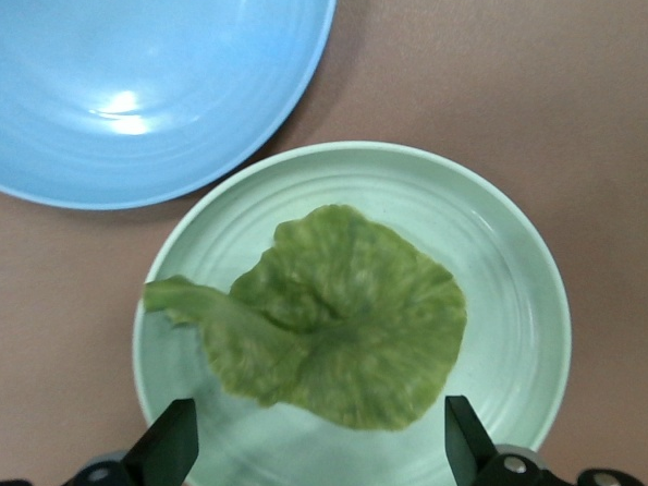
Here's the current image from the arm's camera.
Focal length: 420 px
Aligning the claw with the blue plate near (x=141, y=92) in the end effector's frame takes 8 centimetres to the left and 13 centimetres up.
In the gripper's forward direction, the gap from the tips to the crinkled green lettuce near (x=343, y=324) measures 4 centimetres.
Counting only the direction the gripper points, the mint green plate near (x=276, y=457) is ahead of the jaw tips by 5 centimetres.
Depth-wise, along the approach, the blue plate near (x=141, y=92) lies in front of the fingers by 4 centimetres.
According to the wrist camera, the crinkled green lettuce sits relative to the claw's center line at 2 centimetres up.
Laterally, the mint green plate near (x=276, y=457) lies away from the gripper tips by 3 centimetres to the left.
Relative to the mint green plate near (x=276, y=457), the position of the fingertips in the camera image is higher.
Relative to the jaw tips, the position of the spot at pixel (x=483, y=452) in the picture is lower.
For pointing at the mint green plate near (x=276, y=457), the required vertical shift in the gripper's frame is down.
